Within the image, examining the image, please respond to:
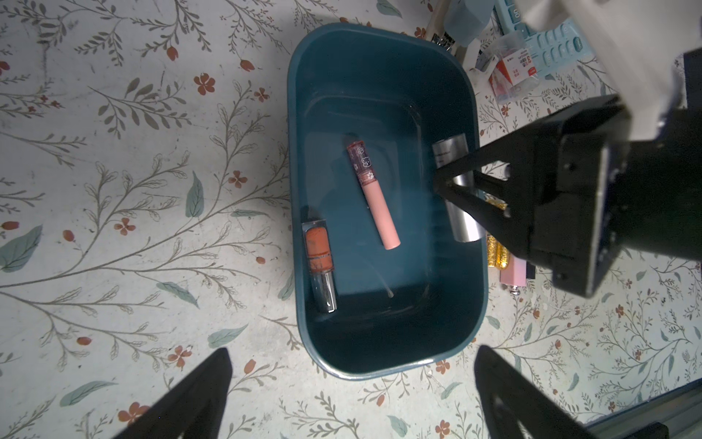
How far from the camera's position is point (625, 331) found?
14.95 inches

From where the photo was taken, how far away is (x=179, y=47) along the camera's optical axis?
20.4 cm

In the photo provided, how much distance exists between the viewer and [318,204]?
0.232 metres

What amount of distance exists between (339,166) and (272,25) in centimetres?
13.6

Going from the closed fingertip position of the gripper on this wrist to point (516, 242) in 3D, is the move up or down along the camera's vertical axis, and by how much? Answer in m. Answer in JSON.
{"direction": "up", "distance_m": 0.039}

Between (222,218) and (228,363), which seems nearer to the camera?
(228,363)

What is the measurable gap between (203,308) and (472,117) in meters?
0.275

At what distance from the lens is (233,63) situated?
0.217 meters

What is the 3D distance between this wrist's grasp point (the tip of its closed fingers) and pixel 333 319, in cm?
14.0

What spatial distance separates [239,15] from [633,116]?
278 millimetres

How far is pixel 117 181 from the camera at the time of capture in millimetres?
187

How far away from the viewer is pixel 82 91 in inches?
7.19

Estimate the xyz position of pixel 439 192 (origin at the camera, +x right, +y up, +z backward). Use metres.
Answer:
(0.064, 0.018, -0.176)

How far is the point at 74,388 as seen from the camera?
6.85 inches

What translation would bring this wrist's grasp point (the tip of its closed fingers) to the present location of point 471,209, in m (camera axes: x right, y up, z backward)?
(0.075, 0.056, -0.058)

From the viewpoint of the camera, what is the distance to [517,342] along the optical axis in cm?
31.0

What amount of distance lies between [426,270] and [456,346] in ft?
0.262

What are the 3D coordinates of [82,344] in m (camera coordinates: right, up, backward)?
(-0.193, -0.084, -0.176)

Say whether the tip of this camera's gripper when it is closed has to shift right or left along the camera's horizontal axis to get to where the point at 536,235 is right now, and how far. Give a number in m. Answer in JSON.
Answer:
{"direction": "right", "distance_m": 0.085}

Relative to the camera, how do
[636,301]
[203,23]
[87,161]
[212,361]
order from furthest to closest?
[636,301], [203,23], [87,161], [212,361]

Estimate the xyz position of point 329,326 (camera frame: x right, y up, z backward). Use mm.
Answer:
(-19, -91, -224)

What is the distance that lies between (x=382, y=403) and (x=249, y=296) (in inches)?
6.57

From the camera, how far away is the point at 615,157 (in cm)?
9.2

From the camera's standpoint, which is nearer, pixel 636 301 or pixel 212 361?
pixel 212 361

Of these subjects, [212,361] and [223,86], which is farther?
[223,86]

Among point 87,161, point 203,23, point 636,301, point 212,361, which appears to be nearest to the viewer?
point 212,361

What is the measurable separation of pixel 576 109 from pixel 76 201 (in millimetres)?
311
